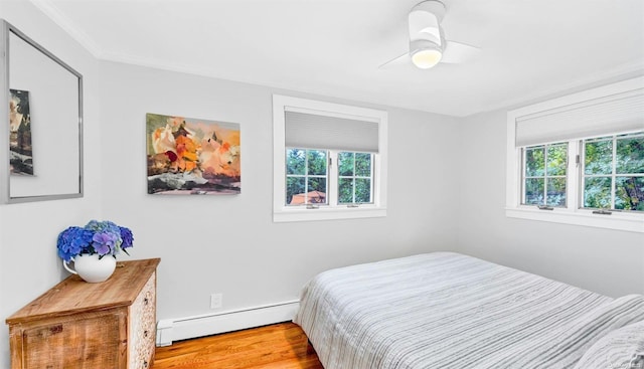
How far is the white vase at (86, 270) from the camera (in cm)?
152.9
